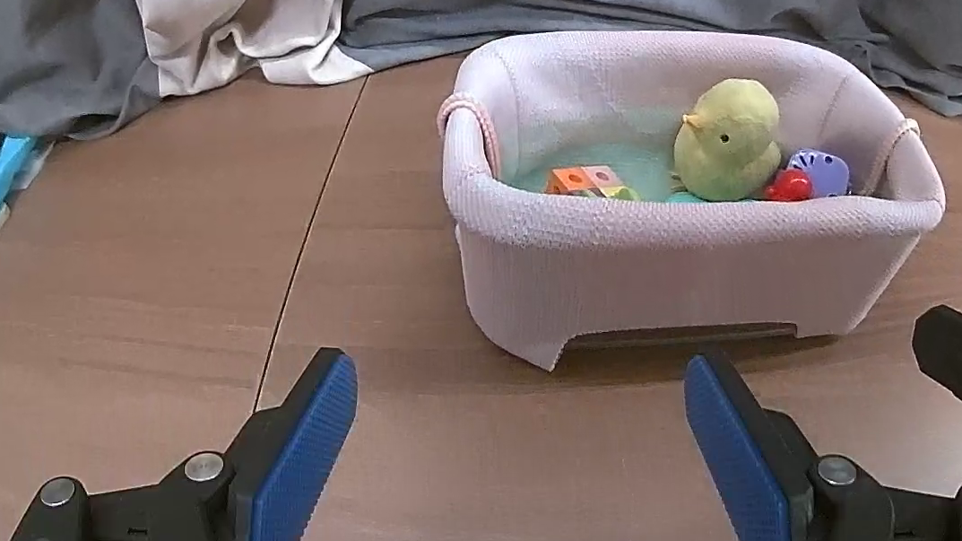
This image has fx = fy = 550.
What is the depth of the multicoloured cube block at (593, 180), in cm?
32.7
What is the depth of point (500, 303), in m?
0.240
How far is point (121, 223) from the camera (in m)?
0.359
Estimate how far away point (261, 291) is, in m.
0.311
